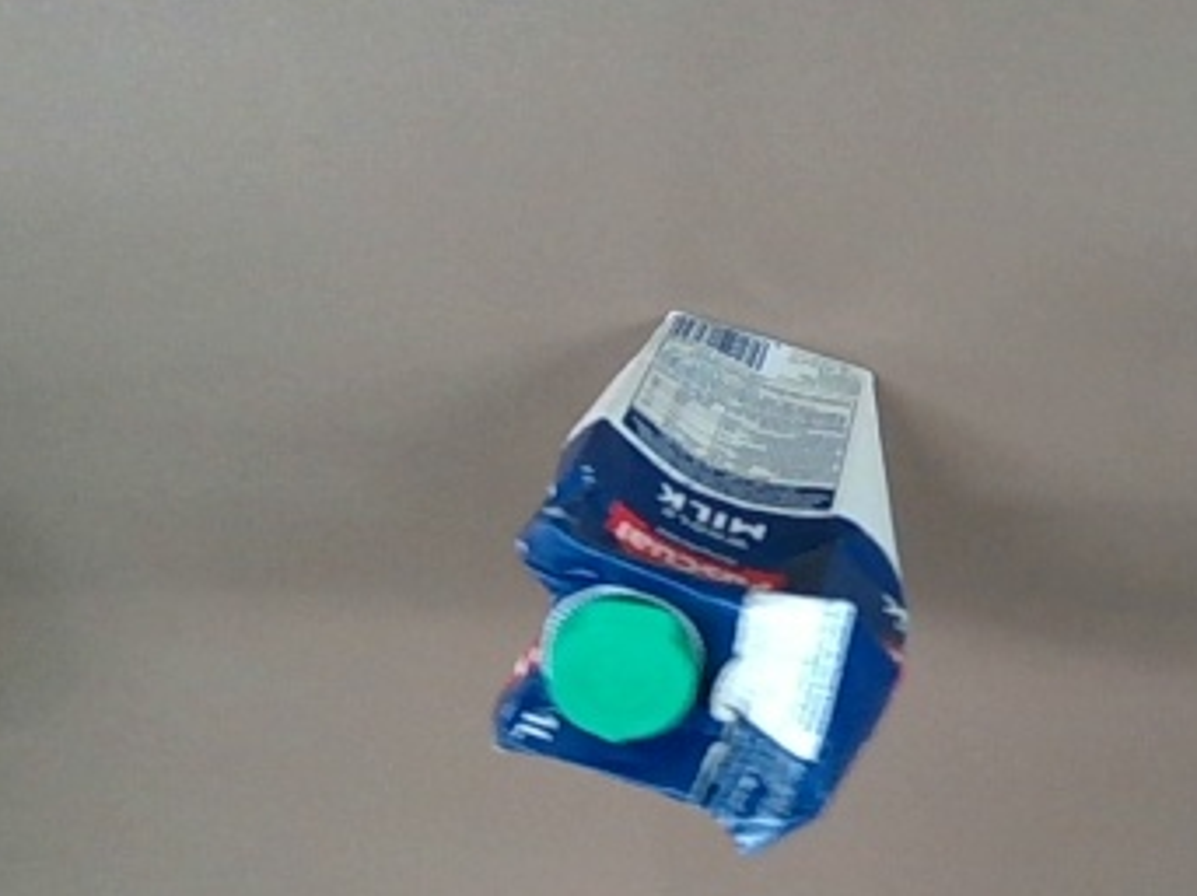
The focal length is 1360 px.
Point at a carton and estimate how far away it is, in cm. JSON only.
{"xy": [715, 624], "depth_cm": 28.5}
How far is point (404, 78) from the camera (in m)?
0.422
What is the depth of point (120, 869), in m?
0.562
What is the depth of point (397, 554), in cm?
49.1
